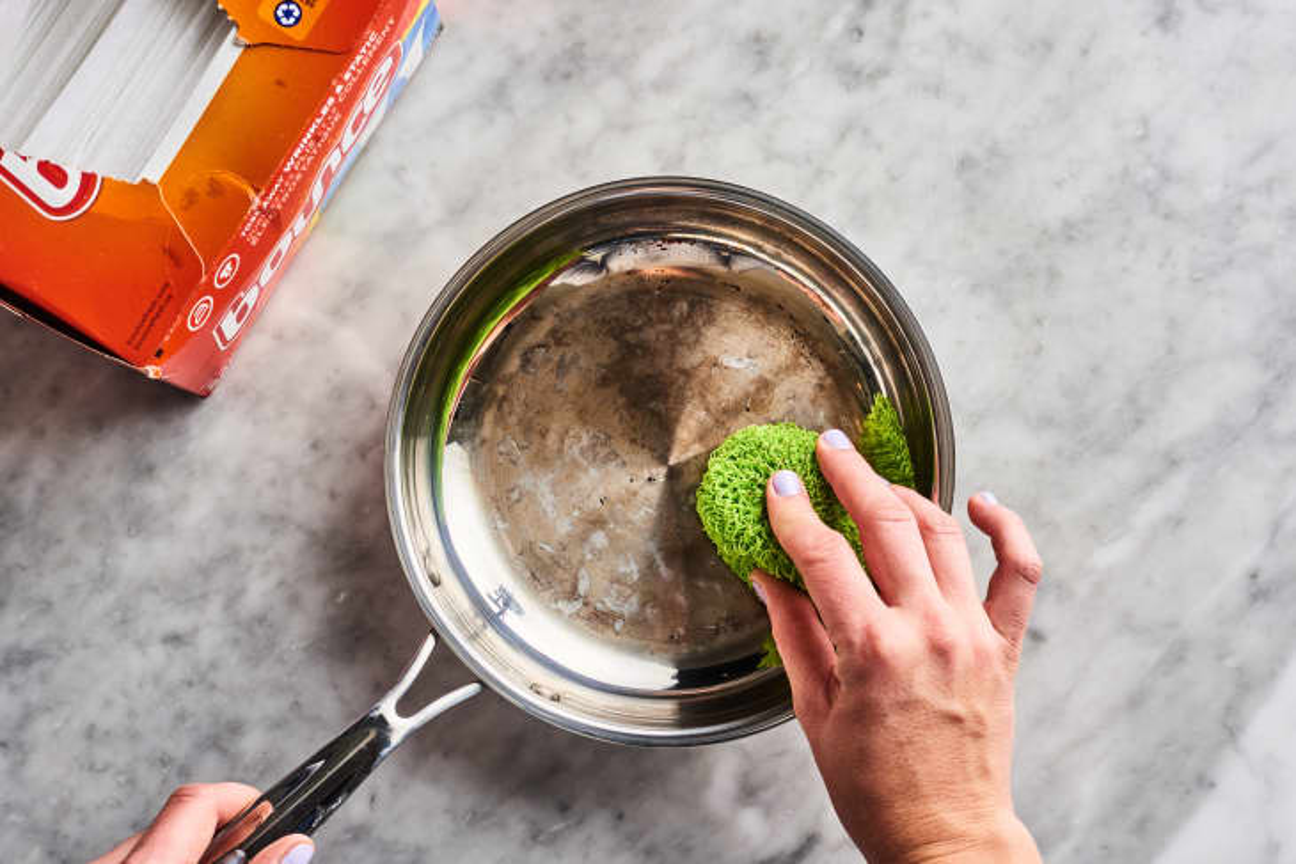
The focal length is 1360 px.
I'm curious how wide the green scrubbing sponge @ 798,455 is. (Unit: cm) Maybe 9.3 cm.
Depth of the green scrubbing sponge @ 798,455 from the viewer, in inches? About 22.4 in from the camera.
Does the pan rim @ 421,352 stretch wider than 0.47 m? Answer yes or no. no
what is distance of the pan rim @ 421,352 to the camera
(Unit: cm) The depth is 57.6 cm.
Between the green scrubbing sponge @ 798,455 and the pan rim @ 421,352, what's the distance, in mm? Somewhere around 165 mm.
